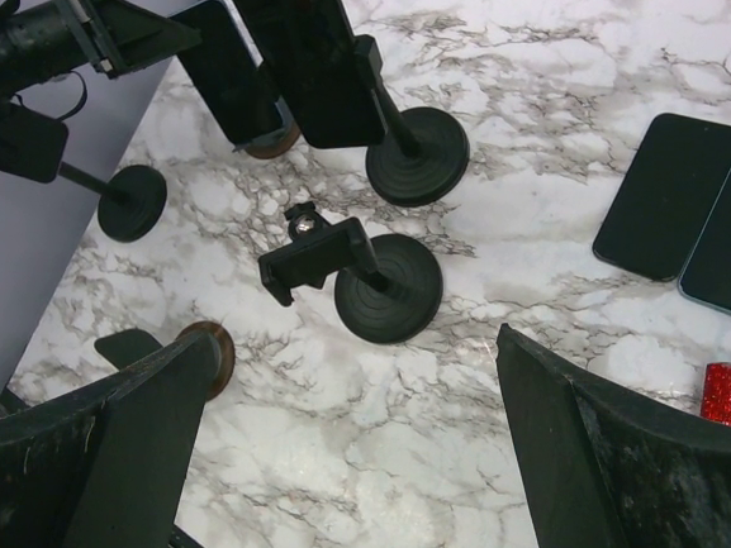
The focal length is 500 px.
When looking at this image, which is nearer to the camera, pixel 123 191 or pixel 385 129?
pixel 385 129

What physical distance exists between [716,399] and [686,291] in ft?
0.29

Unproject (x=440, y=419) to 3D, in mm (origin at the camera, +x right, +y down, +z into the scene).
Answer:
(68, 132, 449)

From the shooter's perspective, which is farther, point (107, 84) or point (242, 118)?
point (107, 84)

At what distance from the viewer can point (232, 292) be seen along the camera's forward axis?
22.90 inches

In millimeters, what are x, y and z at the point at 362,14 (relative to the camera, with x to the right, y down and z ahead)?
(-3, -327, 624)

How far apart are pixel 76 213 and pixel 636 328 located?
75.2 cm

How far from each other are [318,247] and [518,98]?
1.021 ft

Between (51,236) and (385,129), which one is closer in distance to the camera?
(385,129)

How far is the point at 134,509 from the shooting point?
0.334 ft

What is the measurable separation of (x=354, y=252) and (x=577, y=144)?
279mm

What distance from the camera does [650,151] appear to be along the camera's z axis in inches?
17.10

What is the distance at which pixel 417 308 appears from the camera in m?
0.47

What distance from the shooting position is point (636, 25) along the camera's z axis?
18.86 inches

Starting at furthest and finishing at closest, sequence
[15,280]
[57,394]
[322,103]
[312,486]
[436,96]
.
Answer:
[15,280] → [57,394] → [436,96] → [312,486] → [322,103]

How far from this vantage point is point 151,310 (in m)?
0.62

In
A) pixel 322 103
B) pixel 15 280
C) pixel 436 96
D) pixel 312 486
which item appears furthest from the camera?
pixel 15 280

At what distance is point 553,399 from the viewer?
99mm

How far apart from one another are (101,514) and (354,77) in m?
0.31

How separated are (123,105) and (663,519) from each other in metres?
0.86

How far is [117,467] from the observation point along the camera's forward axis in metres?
0.10

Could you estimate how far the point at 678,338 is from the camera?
393 mm

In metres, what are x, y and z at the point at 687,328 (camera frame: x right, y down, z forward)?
(0.259, 0.044, 0.392)
